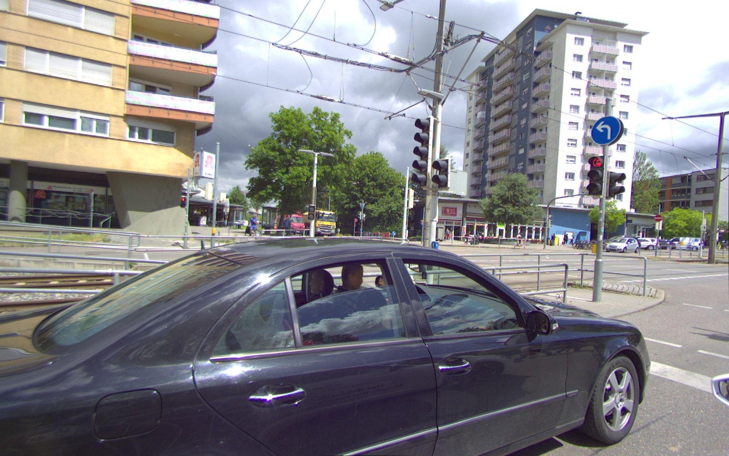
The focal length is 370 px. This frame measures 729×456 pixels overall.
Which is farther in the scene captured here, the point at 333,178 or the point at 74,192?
the point at 333,178

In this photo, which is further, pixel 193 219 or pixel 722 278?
pixel 193 219

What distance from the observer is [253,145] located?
29.2 metres

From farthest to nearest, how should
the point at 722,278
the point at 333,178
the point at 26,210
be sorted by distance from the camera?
the point at 333,178
the point at 26,210
the point at 722,278

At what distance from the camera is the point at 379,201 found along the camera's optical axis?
60290 millimetres

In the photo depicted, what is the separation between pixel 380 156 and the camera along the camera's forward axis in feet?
211

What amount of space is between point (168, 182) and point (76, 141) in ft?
16.2

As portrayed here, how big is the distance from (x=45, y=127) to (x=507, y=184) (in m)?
46.0

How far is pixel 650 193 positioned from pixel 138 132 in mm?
93440

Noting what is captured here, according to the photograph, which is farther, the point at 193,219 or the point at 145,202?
the point at 193,219

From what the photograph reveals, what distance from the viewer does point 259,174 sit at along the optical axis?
3228cm

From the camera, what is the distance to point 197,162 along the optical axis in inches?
891

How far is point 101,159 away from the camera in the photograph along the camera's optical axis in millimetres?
21281

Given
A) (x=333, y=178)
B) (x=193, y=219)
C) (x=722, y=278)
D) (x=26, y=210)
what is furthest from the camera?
(x=193, y=219)

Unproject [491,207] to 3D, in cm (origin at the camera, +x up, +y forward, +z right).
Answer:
(299, 4979, 1656)

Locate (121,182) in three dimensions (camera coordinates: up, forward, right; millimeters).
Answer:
(2822, 22812, -15008)

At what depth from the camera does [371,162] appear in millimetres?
63155

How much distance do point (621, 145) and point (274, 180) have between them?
64.2m

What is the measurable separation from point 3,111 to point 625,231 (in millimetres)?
76733

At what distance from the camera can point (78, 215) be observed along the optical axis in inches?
839

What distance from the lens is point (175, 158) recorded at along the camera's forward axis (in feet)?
75.4

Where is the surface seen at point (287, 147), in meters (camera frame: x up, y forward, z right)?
(6.32, 29.42, -6.29)

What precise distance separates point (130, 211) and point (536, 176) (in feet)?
213
